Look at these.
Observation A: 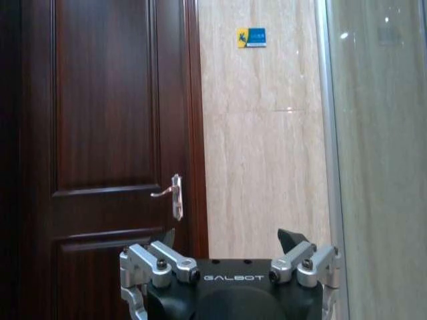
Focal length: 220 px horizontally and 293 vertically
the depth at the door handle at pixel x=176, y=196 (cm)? About 92.8cm
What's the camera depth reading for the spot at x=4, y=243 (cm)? About 80.1cm
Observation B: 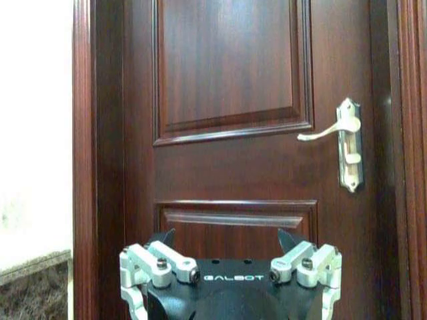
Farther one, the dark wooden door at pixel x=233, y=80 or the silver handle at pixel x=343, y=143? The dark wooden door
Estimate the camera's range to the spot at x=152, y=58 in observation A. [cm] About 95.9cm
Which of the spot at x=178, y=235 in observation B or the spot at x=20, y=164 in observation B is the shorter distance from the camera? The spot at x=178, y=235 in observation B
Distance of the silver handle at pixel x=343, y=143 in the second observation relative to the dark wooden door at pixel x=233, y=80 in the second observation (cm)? About 28.3cm
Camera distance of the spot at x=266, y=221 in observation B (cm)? About 53.1cm
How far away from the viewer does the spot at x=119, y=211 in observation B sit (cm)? About 67.5cm
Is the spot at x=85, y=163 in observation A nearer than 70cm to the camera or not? No
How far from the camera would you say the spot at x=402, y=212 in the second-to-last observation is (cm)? About 75.9cm
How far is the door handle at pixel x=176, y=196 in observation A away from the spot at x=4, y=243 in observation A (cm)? About 64.5cm
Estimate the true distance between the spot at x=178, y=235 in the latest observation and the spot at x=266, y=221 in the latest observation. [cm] About 24.9cm
